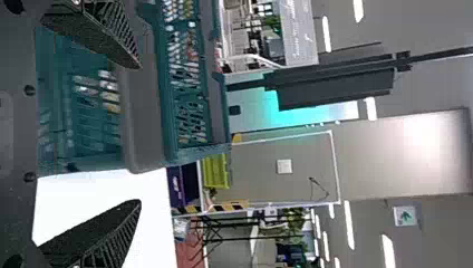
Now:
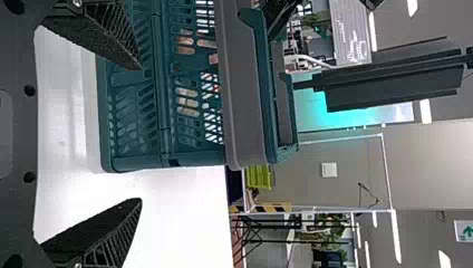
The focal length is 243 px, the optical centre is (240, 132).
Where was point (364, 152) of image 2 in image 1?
[315, 148]
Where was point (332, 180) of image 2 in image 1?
[288, 176]
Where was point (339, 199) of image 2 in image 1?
[294, 194]
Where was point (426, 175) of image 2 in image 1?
[369, 168]
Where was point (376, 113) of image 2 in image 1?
[328, 111]
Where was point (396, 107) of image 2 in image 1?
[344, 105]
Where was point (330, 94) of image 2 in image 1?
[282, 93]
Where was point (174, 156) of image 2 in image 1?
[71, 161]
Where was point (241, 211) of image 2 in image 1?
[199, 211]
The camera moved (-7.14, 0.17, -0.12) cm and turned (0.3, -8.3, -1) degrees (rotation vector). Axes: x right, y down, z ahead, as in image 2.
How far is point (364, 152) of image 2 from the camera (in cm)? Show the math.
Same point in image 1: (315, 148)
Lens distortion: small
With the camera's turn undone = (315, 148) rotated by (-0.3, 8.3, 1) degrees = (355, 152)
Shift in x = 355 - 364 = -9 px, too small to triangulate
Depth: about 206.6 cm
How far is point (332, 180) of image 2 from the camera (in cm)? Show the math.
Same point in image 1: (288, 176)
Lens distortion: small
With the camera's turn undone = (288, 176) rotated by (-0.3, 8.3, 1) degrees = (325, 180)
Shift in x = 325 - 332 = -7 px, too small to triangulate
Depth: about 212.9 cm
